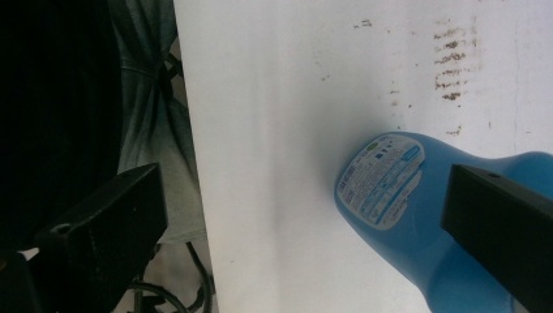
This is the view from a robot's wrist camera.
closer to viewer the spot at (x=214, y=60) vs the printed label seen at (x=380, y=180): The printed label seen at (x=380, y=180).
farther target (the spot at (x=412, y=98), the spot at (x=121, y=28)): The spot at (x=121, y=28).
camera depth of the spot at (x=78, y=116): 0.287 m.
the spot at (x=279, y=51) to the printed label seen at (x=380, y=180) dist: 0.138 m.
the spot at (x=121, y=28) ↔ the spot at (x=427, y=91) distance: 0.354 m.
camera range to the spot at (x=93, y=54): 0.304 m.
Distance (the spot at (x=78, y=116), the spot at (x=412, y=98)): 0.327 m.
